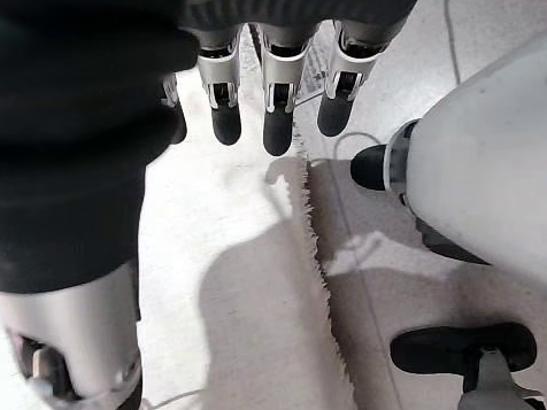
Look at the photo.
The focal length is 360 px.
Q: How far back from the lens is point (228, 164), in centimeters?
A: roughly 33.1 centimeters
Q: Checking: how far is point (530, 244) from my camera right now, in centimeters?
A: roughly 12.1 centimeters
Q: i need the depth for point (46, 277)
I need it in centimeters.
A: roughly 6.1 centimeters
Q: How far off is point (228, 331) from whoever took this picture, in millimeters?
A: roughly 311 millimeters
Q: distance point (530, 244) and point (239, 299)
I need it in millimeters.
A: roughly 239 millimeters
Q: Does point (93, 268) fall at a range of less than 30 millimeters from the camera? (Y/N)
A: N
